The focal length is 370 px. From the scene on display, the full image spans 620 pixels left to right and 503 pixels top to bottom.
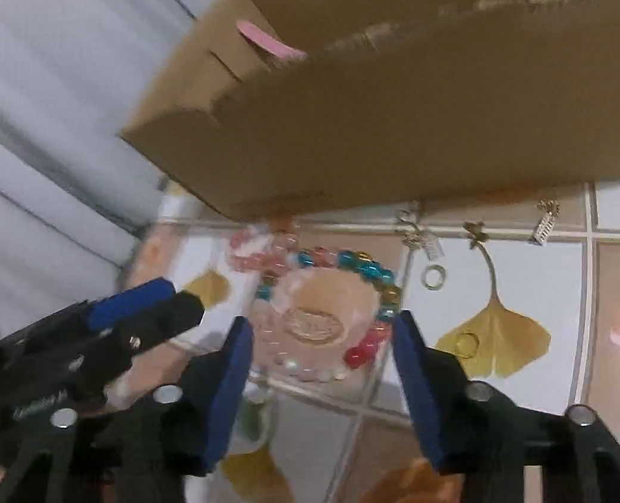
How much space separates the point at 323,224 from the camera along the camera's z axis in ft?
0.75

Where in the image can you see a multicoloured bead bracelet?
[336,311]

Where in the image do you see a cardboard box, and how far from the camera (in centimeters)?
[441,91], 12.2 centimeters

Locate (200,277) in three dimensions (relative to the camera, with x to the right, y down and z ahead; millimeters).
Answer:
(-83, 20, 269)

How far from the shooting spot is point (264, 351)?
0.682ft

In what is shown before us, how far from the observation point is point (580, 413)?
6.3 cm

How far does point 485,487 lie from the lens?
4.9 centimetres

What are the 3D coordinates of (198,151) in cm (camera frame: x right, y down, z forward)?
(-6.2, -5.5, 19.1)

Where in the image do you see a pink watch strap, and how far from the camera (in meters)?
(265, 40), 0.292 meters

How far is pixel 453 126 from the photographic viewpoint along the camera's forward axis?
0.14m

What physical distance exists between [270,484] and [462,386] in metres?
0.14

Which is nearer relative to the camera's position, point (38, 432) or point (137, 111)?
point (38, 432)

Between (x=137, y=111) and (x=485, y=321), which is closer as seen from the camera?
(x=485, y=321)

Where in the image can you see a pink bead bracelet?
(261, 256)

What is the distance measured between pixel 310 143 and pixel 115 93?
1.33m

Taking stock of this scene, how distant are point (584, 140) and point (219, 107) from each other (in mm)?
164

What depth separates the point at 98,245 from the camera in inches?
45.48

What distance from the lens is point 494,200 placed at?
174 millimetres

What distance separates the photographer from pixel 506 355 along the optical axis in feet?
0.46

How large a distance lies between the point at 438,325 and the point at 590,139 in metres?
0.11

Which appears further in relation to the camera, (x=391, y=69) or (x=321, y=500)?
(x=321, y=500)
